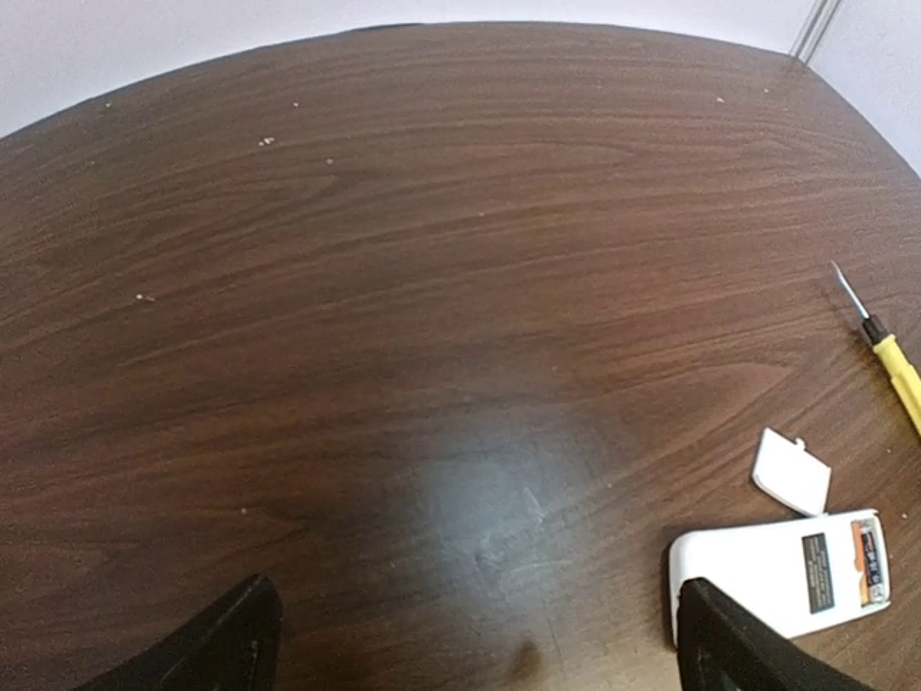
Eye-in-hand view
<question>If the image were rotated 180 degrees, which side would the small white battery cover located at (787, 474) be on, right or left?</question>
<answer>left</answer>
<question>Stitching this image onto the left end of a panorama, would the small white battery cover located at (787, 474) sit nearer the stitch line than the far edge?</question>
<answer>yes</answer>
